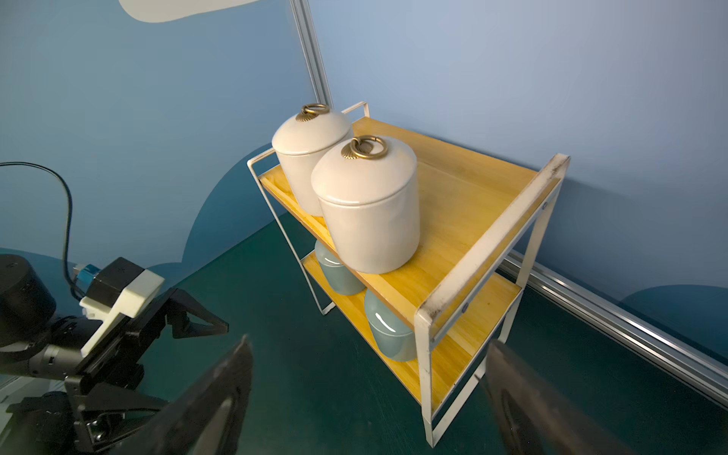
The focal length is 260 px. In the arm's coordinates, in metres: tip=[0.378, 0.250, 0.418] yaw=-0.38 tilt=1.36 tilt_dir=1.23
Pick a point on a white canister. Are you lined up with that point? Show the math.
White canister: at (365, 174)
Spot straight below the gripper: below the picture
Gap right in the picture ~ 0.003 m
Gap up in the picture ~ 0.096 m
Picture right, in the arm's axes = (cos(yaw), sin(yaw)) = (cos(-0.38), sin(-0.38)) = (0.929, -0.371)
Picture up, in the arm's axes = (-sin(yaw), cos(yaw)) = (0.371, 0.929)
Move = gap right * picture right + gap up * picture up = 0.003 * (0.929, -0.371) + 0.096 * (0.371, 0.929) = (0.038, 0.088) m
Target = tip + move = (0.378, 0.250) + (0.038, 0.088) = (0.416, 0.338) m
Distance to move = sqrt(0.038**2 + 0.088**2) = 0.096 m
Lined up (within 0.02 m)? 0.096 >= 0.02, so no
